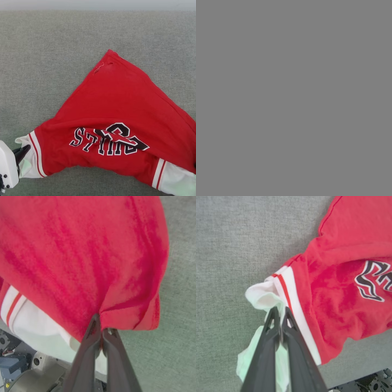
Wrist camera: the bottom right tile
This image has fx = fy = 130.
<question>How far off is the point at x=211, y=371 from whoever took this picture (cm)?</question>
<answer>11.6 centimetres.</answer>
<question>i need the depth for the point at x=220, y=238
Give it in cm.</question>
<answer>10.6 centimetres.</answer>
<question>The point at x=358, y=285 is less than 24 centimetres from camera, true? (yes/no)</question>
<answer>Yes.</answer>
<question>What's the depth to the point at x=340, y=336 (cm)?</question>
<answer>13.4 centimetres.</answer>
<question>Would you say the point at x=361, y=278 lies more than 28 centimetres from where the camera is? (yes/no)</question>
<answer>No.</answer>
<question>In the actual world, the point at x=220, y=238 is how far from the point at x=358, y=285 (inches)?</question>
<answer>5.7 inches.</answer>
